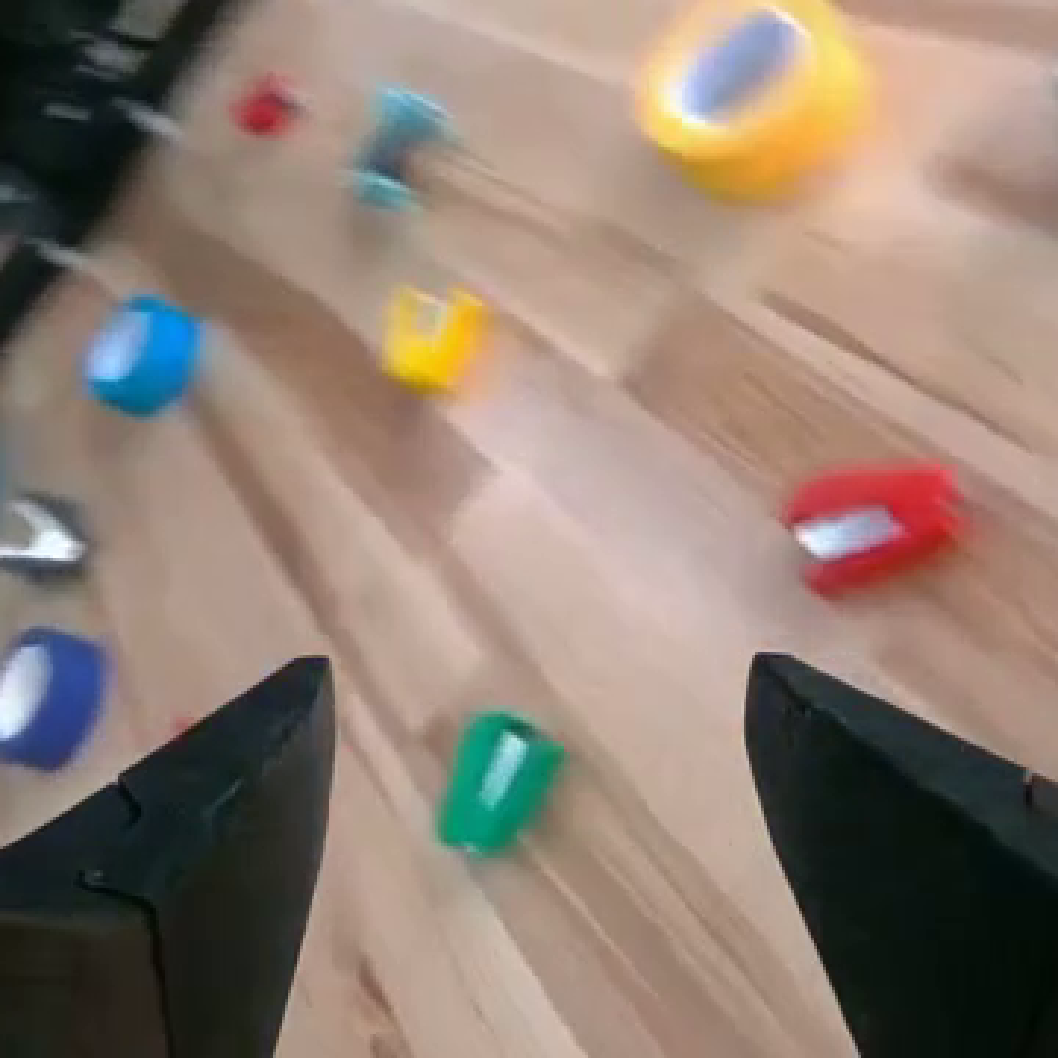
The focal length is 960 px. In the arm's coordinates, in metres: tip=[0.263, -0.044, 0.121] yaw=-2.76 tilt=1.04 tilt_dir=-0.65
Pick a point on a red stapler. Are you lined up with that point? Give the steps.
Red stapler: at (868, 521)
Going straight down, the gripper lands at: (940, 842)
Offset right in the image ~ 0.004 m
Offset up in the image ~ 0.069 m
Image right, in the arm's axes = (cos(yaw), sin(yaw)) = (cos(-2.76), sin(-2.76)) = (-0.928, -0.372)
Image up, in the arm's axes = (-sin(yaw), cos(yaw)) = (0.372, -0.928)
Move = offset right * image right + offset up * image up = 0.004 * (-0.928, -0.372) + 0.069 * (0.372, -0.928) = (0.022, -0.066) m
New position = tip + move = (0.263, -0.044) + (0.022, -0.066) = (0.285, -0.110) m
Length of the move = sqrt(0.022**2 + (-0.066)**2) = 0.070 m
Lined up (within 0.02 m)? 0.070 >= 0.02, so no
